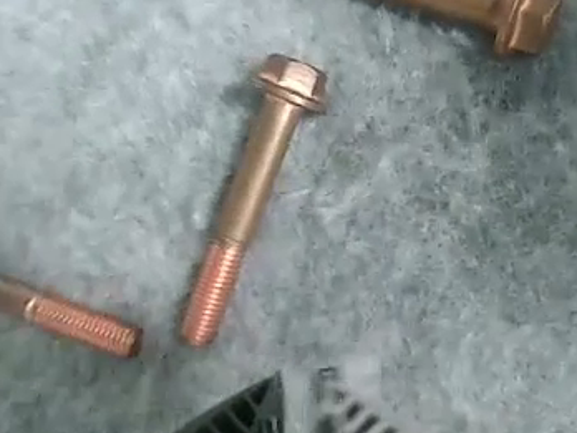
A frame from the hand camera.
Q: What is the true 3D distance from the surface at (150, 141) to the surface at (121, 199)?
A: Looks like 0.017 m.
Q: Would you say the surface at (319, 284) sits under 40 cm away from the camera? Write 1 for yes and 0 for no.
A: 1
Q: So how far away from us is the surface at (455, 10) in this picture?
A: It's about 0.176 m away.
